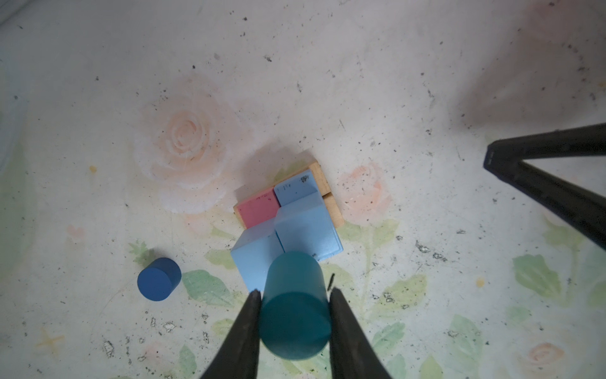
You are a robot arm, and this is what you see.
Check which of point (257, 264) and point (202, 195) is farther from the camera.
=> Point (202, 195)
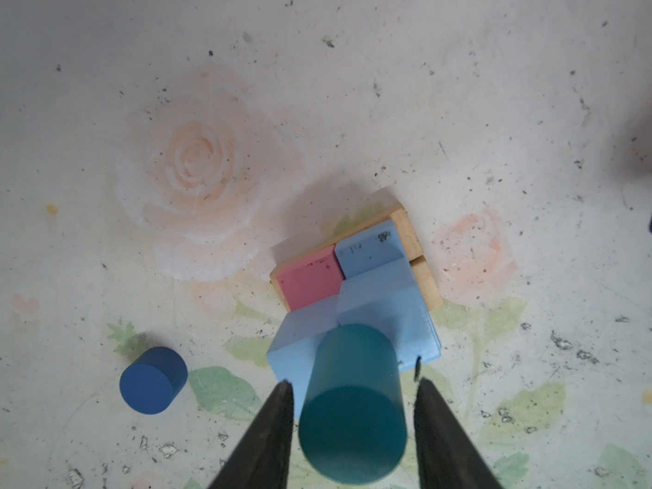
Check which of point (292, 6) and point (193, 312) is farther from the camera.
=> Point (193, 312)
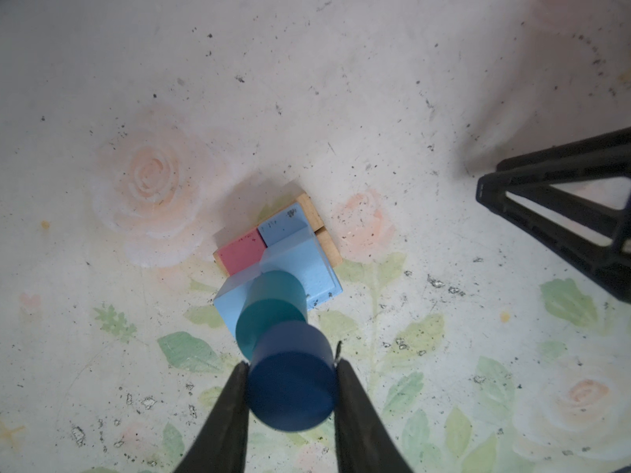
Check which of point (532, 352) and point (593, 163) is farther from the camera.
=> Point (532, 352)
